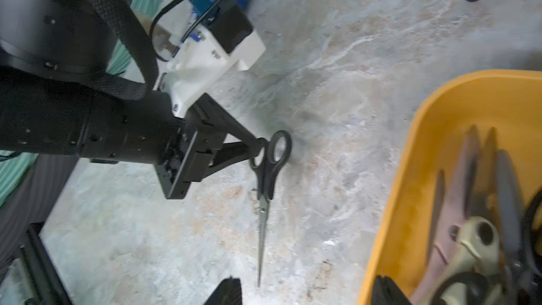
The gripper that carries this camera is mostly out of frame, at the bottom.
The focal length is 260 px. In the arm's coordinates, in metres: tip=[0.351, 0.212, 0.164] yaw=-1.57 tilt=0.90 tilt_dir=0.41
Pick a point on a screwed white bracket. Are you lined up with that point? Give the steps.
Screwed white bracket: pixel (201, 61)
Spot straight below the gripper: (367, 268)
Error right in the picture ≈ -0.111 m
Error up in the picture ≈ 0.148 m
Picture right, in the arm's axes = (cos(yaw), sin(yaw)) = (cos(-1.57), sin(-1.57)) = (0.001, -1.000)
Picture up, in the arm's axes = (-sin(yaw), cos(yaw)) = (1.000, 0.001)
Move = error right × picture right + error up × picture up = -0.111 × (0.001, -1.000) + 0.148 × (1.000, 0.001) = (0.148, 0.111) m
New position = tip + move = (0.351, 0.212) + (0.148, 0.111) = (0.499, 0.323) m
Distance to move = √(0.148² + 0.111²) = 0.185 m
Lined up (within 0.02 m)? 0.185 ≥ 0.02, so no
